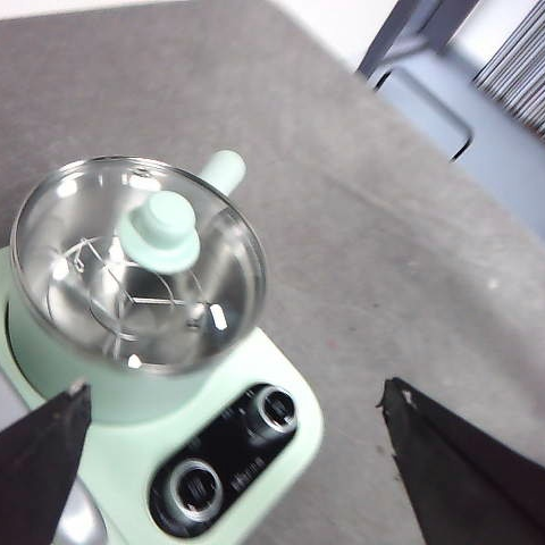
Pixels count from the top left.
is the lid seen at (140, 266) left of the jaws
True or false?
True
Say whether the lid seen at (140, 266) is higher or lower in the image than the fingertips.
Higher
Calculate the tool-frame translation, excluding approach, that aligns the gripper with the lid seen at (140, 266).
Left: 57 millimeters, then down: 30 millimeters
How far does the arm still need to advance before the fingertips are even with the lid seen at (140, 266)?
175 millimeters
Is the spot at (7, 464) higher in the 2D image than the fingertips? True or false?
False
